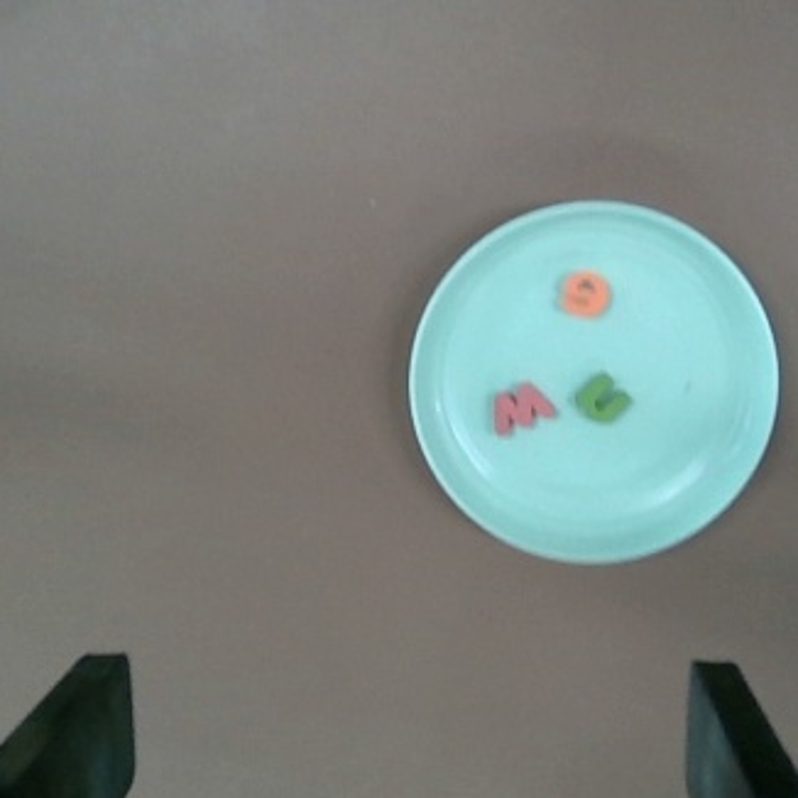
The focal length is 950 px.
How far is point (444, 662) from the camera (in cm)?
57.5
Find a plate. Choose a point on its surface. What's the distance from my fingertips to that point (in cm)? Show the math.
Where the fingertips would meet: pixel (418, 681), depth ≈ 16.4 cm
Plate: pixel (591, 358), depth ≈ 53.2 cm
Ahead = object depth − fingertip depth = 53.2 − 16.4 = 36.8 cm
Right of the fingertips ≈ 7.2 cm
Down from the fingertips ≈ -4.7 cm
Distance = √(ahead² + right² + down²) = √(36.8² + 7.2² + (-4.7)²) = 37.8 cm
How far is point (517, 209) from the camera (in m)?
0.525
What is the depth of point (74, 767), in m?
0.128
